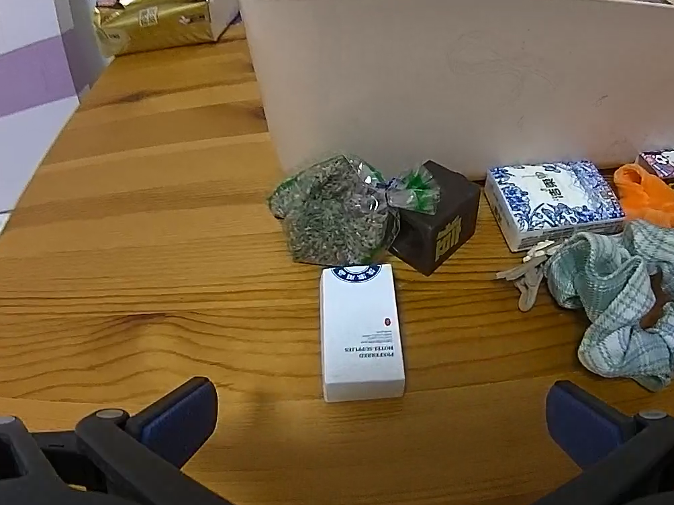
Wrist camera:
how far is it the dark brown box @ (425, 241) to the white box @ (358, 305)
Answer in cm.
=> 4.1 centimetres.
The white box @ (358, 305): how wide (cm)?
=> 3.0 centimetres.
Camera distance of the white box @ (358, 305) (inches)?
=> 8.0 inches.
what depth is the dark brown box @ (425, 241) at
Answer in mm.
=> 216 millimetres.
